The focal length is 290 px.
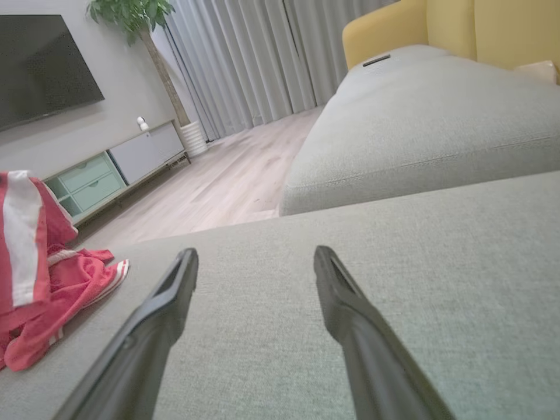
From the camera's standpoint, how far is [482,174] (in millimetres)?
469

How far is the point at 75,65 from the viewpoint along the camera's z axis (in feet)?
7.689

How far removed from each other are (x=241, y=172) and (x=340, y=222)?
1.854 meters

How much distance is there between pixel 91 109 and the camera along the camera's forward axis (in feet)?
8.247

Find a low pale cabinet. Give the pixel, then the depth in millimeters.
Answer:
[123, 168], 2314 millimeters

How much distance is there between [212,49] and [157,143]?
1637 millimetres

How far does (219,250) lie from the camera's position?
349 mm

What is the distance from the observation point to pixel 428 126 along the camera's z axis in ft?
1.814

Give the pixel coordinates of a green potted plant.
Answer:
(128, 14)

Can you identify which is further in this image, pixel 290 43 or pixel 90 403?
pixel 290 43

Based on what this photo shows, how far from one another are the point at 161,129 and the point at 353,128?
2.584 m

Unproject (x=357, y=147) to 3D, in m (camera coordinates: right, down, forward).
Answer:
(0.148, -0.121, 0.587)

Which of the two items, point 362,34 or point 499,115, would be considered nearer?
point 499,115

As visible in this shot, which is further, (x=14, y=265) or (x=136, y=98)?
(x=136, y=98)

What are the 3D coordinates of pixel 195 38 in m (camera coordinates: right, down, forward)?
(-1.047, -2.112, 3.596)

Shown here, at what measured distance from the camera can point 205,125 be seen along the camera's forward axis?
4.084 metres

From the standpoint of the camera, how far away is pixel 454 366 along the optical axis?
14.3cm

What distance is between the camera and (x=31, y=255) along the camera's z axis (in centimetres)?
28.3

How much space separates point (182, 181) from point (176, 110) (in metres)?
1.305
